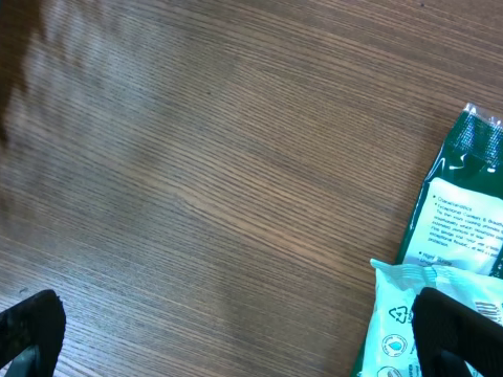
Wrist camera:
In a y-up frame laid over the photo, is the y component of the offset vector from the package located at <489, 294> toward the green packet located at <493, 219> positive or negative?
Positive

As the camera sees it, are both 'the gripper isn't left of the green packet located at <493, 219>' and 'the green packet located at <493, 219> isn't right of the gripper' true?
No

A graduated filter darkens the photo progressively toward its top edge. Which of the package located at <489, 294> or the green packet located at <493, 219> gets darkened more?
The green packet

